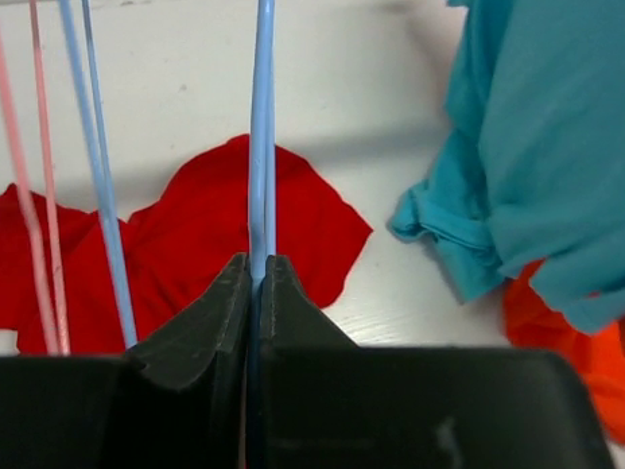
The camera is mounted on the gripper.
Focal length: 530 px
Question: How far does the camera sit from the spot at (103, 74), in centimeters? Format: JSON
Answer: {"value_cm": 62}

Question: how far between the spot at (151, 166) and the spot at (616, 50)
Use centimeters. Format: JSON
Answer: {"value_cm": 47}

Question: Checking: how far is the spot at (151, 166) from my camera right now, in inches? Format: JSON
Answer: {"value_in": 23}

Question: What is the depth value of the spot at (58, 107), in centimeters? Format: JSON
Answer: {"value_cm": 59}

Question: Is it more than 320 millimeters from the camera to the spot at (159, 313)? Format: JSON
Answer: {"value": true}

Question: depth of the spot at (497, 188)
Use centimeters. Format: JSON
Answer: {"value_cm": 58}

